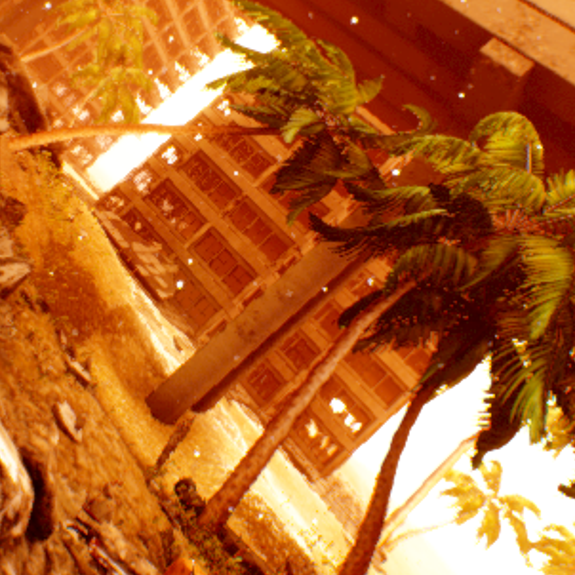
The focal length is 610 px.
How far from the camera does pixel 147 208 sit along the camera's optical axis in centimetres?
3981

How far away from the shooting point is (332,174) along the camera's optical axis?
1628 cm

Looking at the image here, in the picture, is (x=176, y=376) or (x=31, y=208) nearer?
(x=31, y=208)

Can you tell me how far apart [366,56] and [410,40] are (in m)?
3.81

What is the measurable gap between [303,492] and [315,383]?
20495 millimetres

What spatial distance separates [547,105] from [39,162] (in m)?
18.0

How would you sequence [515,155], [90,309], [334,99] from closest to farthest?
[515,155], [334,99], [90,309]

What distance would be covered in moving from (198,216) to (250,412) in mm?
12809

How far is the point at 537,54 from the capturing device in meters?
21.0

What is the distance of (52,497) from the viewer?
196 inches

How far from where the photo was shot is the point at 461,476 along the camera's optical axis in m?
51.3

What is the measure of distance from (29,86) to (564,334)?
17246mm

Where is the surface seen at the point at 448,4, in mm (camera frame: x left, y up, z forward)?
(-5657, 10226, 21839)

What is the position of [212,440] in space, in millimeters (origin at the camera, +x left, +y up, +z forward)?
(3197, -5896, 25282)

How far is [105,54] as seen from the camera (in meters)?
38.1

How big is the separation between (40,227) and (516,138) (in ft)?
46.5

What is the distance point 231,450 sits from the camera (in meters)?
25.7

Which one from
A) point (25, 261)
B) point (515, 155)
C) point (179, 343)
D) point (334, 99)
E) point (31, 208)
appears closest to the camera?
point (25, 261)

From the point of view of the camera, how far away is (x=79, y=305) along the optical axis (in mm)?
22082

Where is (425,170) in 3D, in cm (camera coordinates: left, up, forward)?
(-512, 468, 2430)

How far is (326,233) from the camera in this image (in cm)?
1690

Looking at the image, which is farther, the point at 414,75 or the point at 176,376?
the point at 414,75

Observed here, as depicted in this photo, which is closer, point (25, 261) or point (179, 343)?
point (25, 261)
